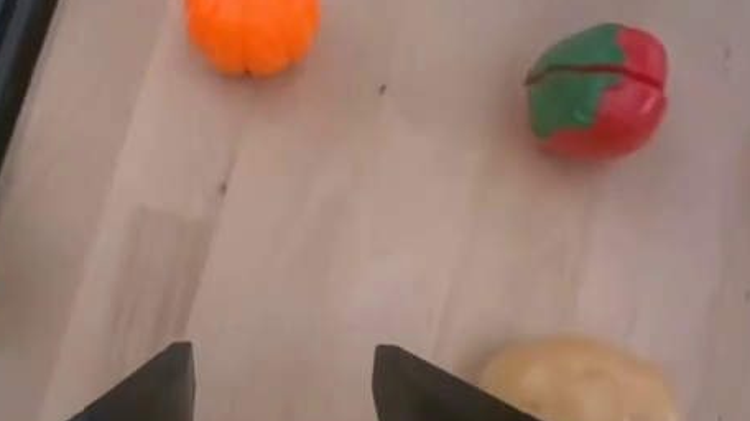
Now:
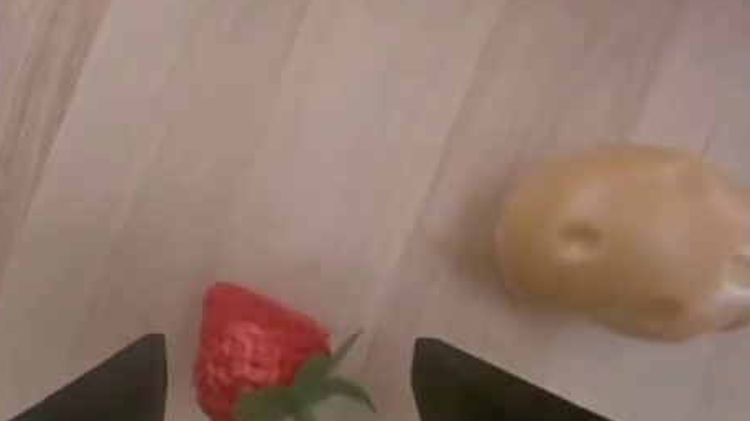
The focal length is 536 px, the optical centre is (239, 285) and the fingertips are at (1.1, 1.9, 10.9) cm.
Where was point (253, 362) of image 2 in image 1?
out of view
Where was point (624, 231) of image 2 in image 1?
[560, 401]
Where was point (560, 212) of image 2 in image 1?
[517, 389]
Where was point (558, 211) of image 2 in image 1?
[516, 388]
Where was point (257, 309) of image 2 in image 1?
out of view
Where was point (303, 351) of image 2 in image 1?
out of view
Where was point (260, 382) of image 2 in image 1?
out of view
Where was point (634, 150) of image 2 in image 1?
[566, 339]
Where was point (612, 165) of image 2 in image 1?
[550, 353]
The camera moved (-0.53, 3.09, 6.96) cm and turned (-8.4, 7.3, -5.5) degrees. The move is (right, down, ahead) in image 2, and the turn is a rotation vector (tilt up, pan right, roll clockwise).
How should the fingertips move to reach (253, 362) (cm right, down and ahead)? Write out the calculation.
Match in image 1: out of view, so can't triangulate
Estimated depth ≈ 11.3 cm
Right of the camera = (x - centre x) × depth / focal length = (253 - 239) × 11.3 / 536 = 0.3 cm
Down from the camera = (y - centre y) × depth / focal length = (362 - 285) × 11.3 / 536 = 1.6 cm
From the fingertips = (right, down, depth) - fingertips = (0.3, 1.6, 11.3) - (1.1, 1.9, 10.9) = (-0.8, -0.3, 0.4) cm
Between the fingers? yes
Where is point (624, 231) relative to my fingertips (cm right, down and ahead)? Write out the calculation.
Match in image 1: (560, 401)
Lens distortion: small
Corrected for the turn = (560, 401) rotated by (8.4, -7.3, 5.5) degrees = (460, 341)
Shift in x = 460 - 624 = -164 px
Pixels from centre = 460 - 239 = 221 px
Depth = (focal length × move right - pixels from centre × move ahead) / shift = (536 × (-0.53) - 221 × 6.96) / (-164) = (-284.08 - 1538.16) / (-164) = -1822.24 / (-164) = 11.1 cm
Right of the camera = (x - centre x) × depth / focal length = (624 - 239) × 11.1 / 536 = 8.0 cm
Down from the camera = (y - centre y) × depth / focal length = (231 - 285) × 11.1 / 536 = -1.1 cm
From the fingertips = (right, down, depth) - fingertips = (8.0, -1.1, 11.1) - (1.1, 1.9, 10.9) = (6.9, -3.0, 0.2) cm
Between the fingers? no
